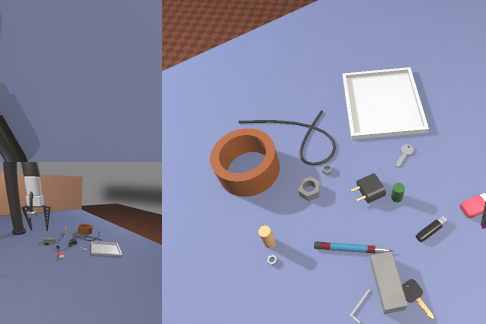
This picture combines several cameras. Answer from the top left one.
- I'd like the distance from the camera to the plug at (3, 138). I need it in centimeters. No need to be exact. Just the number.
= 21
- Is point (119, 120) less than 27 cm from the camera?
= Yes
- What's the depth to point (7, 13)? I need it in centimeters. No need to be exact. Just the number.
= 21
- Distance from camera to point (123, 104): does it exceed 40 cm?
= No
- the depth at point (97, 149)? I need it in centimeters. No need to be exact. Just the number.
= 21
